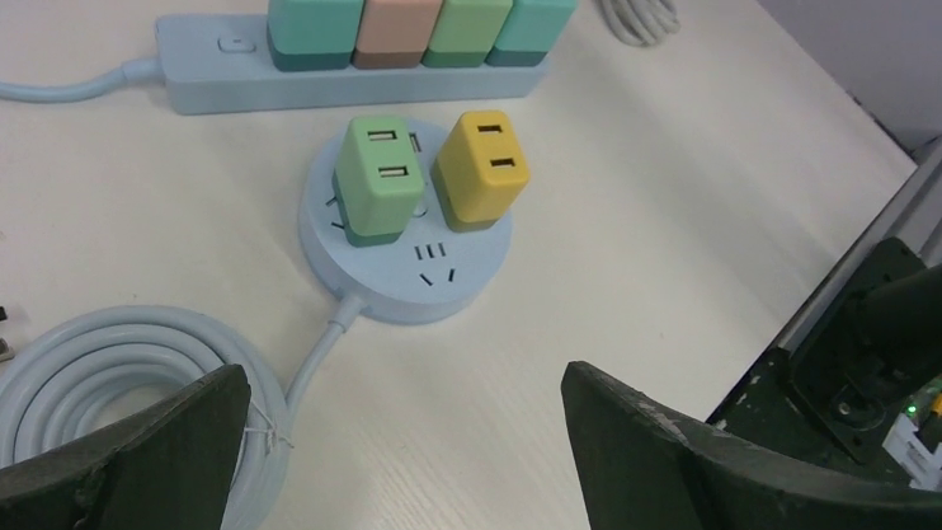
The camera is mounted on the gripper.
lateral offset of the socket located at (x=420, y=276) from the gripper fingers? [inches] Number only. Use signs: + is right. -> +0.3
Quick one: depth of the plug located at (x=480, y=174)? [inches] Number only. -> 9.3
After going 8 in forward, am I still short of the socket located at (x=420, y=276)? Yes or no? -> no
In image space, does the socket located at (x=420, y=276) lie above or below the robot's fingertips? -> above
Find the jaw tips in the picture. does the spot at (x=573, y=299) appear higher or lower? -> higher
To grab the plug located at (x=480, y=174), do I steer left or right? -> right
